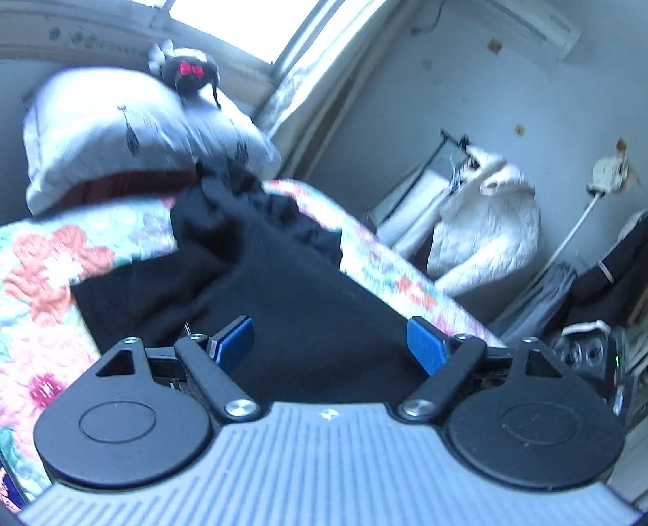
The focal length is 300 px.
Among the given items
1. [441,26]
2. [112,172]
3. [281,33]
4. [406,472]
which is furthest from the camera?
[441,26]

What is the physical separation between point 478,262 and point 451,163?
0.461 metres

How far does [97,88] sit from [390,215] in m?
1.293

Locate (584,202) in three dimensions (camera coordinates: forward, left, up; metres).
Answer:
(1.219, -1.434, 0.295)

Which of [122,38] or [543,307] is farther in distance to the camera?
[543,307]

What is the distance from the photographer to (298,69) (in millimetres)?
1096

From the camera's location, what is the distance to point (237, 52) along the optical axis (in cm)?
92.7

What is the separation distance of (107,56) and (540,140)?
187.8cm

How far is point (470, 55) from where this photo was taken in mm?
1278

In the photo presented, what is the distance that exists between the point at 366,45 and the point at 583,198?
1.393 metres

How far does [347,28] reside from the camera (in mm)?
975

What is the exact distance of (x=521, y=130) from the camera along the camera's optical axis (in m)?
1.283

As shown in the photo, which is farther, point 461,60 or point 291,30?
point 461,60

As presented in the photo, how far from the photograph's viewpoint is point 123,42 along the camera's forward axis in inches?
20.07

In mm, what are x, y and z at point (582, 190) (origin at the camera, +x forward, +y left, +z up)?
(1210, -1420, 364)

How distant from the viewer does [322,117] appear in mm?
1200

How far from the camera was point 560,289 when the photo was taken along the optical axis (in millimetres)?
1088

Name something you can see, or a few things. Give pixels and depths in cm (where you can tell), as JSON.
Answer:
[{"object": "white quilted jacket", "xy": [490, 227], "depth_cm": 116.3}, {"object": "red bow", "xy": [198, 71], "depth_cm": 58.5}, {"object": "floral quilt", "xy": [53, 263]}, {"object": "white pillow", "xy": [105, 134], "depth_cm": 39.2}, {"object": "black trousers", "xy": [308, 304]}]
